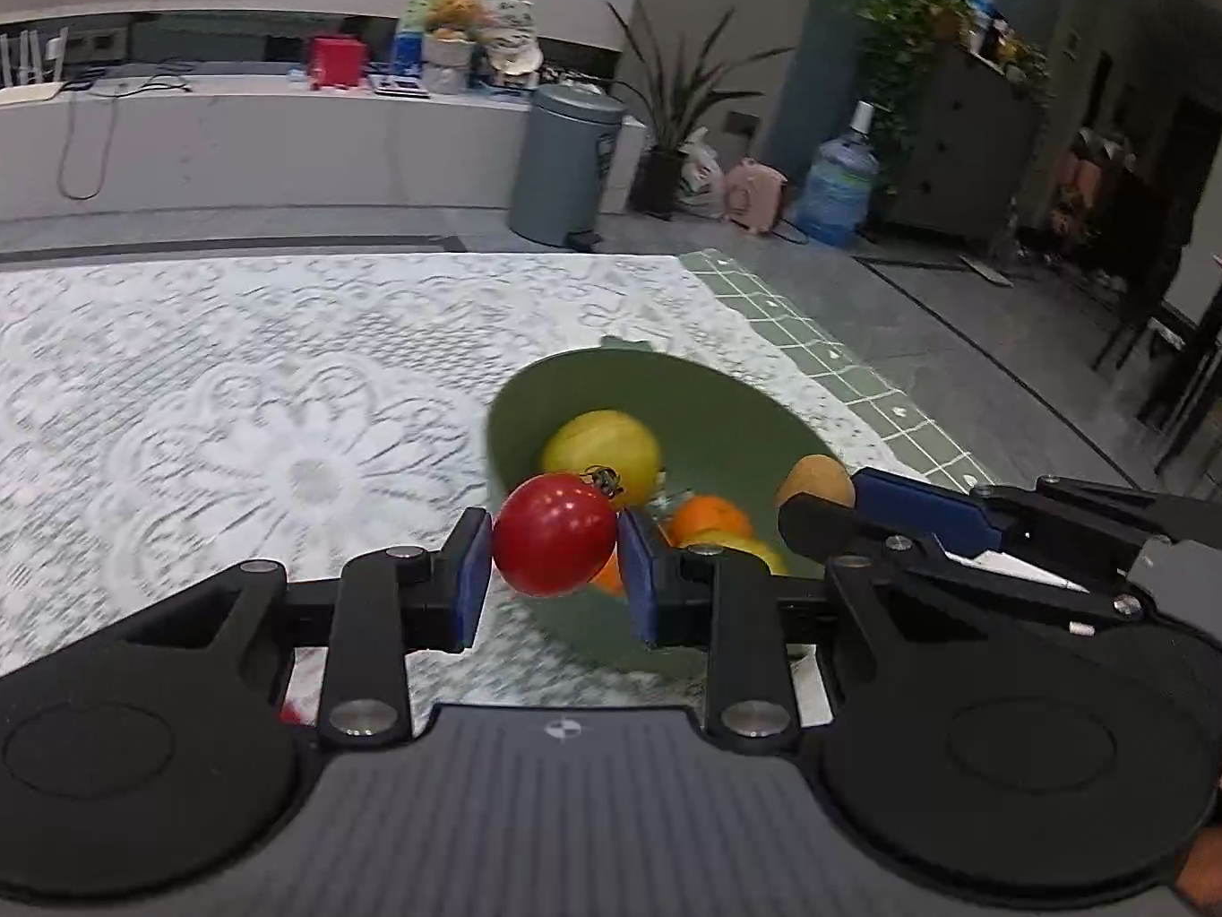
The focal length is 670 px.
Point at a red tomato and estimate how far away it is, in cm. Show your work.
Pixel: (553, 544)
Edge pixels: (555, 473), (555, 596)
Span in pixels = 596 - 473 = 123 px
Real span ≈ 2.9 cm
Distance from the camera = focal length * real span / span in pixels = 670 * 2.9 / 123 = 15.8 cm
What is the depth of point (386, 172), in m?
1.701
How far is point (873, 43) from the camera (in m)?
2.344
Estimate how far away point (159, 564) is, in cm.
28.0
